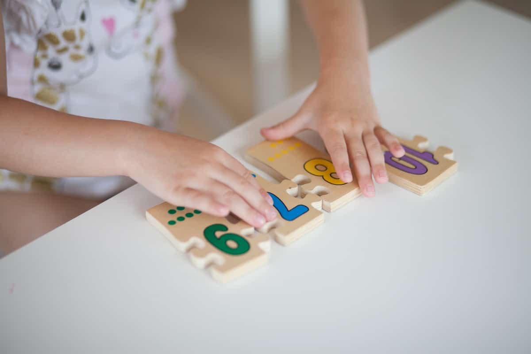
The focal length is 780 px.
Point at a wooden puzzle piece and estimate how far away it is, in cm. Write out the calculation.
Location: (211, 240)
Edge pixels: (145, 212), (264, 263)
Span in pixels = √((264 - 145)² + (263 - 212)²) = 129 px
Physical span ≈ 8.8 cm
Depth = focal length · physical span / span in pixels = 780 · 8.8 / 129 = 53.2 cm
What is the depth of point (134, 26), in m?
0.74
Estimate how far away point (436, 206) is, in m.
0.57
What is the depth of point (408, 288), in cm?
51.1
